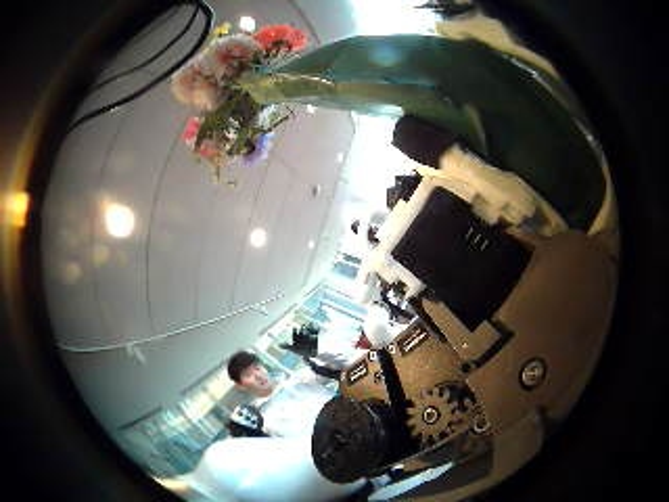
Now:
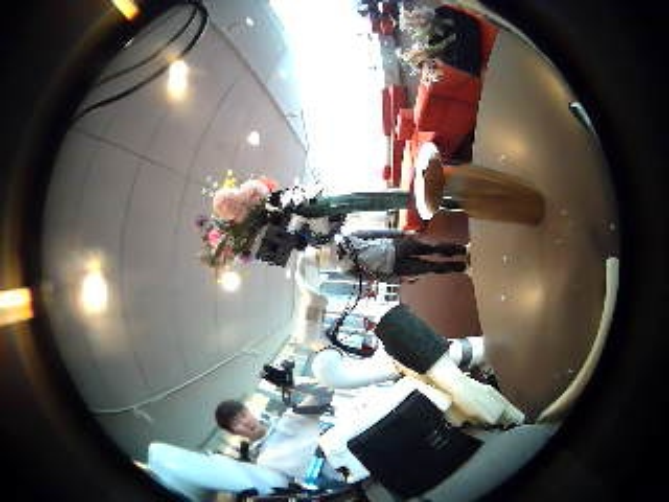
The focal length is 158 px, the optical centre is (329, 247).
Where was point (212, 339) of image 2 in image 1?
[227, 289]
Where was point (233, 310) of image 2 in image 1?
[254, 265]
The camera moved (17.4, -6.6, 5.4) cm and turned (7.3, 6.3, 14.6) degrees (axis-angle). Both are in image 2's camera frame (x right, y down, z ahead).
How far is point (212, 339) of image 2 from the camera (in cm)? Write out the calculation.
Same point in image 1: (227, 289)
Lens distortion: too large to triangulate
Depth by eye ≈ 155.4 cm
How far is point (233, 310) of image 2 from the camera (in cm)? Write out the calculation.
Same point in image 1: (254, 265)
Lens distortion: too large to triangulate
Depth by eye ≈ 200.0 cm
